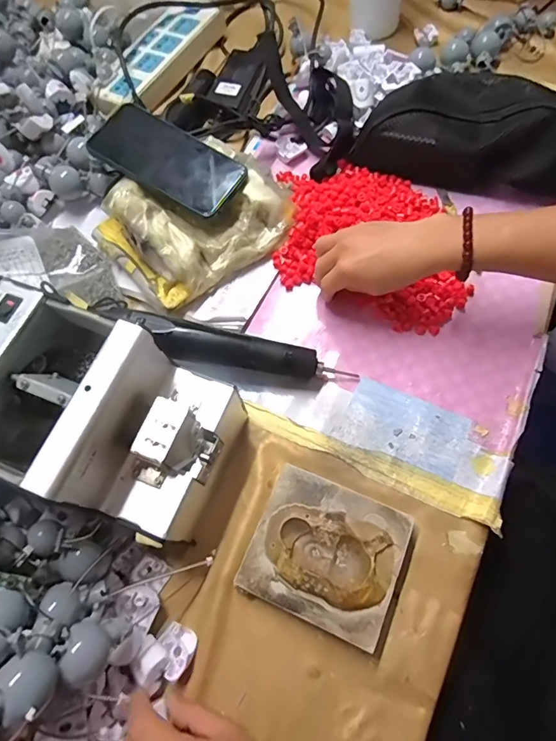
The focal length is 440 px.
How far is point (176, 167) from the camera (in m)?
0.456
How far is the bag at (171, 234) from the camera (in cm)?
47.3
